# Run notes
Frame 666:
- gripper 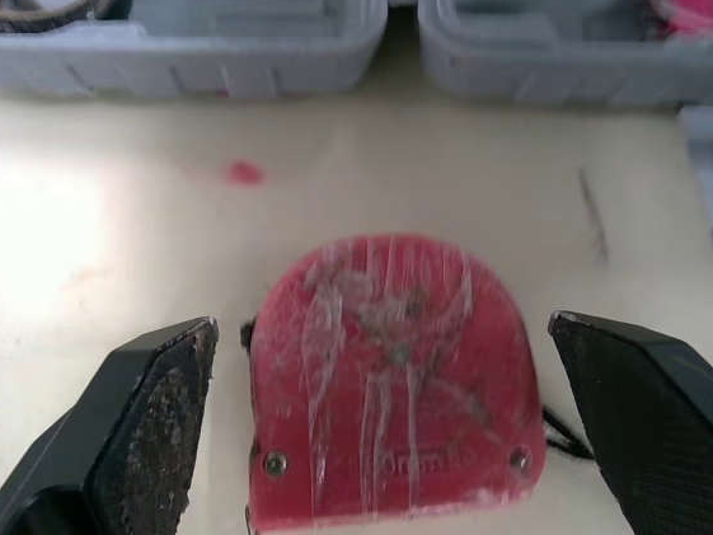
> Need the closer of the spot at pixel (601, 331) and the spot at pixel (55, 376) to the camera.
the spot at pixel (601, 331)
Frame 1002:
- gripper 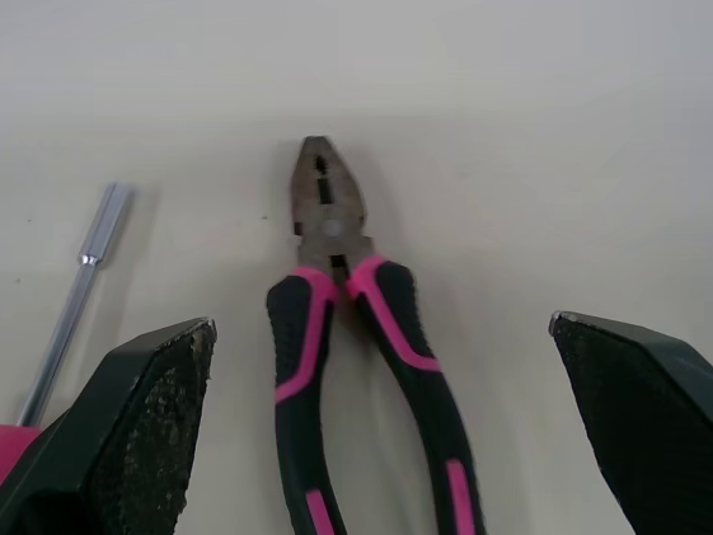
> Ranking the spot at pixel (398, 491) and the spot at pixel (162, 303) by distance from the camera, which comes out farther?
the spot at pixel (162, 303)
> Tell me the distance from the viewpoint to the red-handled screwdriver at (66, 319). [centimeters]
16.0 cm
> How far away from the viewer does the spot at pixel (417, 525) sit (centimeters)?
14.2 cm
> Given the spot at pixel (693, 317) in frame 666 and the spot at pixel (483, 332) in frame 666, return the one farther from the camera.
the spot at pixel (693, 317) in frame 666
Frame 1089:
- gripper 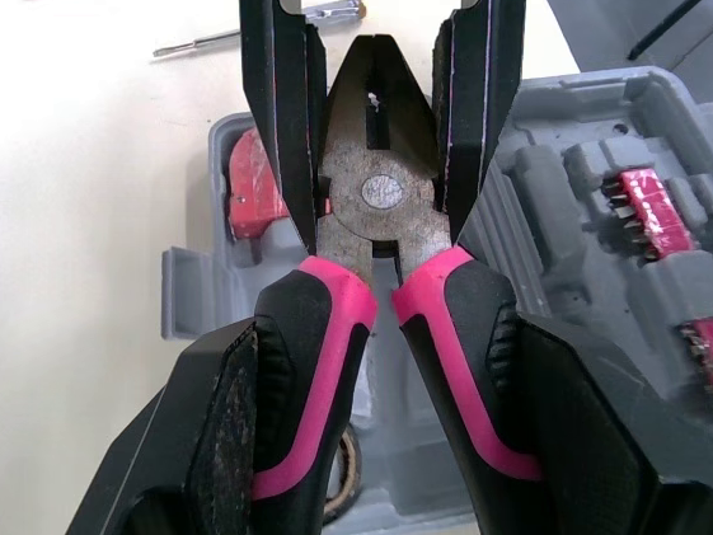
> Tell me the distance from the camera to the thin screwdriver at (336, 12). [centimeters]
30.5 cm
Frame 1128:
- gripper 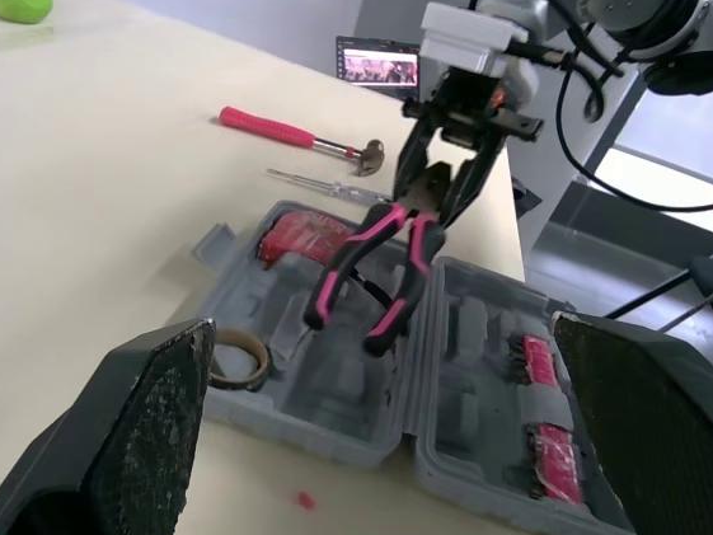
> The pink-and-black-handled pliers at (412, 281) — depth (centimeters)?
27.4 cm
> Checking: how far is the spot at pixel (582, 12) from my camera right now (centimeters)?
34.8 cm
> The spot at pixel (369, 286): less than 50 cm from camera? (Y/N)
Y
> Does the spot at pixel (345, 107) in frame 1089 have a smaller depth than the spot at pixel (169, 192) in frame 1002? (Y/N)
Y
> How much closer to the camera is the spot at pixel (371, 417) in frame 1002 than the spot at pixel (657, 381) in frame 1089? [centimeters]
4.3 cm
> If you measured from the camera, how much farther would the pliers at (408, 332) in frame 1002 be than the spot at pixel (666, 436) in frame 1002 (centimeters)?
8.0 cm
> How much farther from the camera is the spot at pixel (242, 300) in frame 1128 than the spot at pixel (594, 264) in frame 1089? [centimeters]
6.1 cm
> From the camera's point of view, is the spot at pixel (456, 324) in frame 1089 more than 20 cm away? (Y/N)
N
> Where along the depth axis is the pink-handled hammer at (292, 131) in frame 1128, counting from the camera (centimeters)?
51.8 cm
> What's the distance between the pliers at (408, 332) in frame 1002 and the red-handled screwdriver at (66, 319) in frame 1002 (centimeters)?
11.1 cm
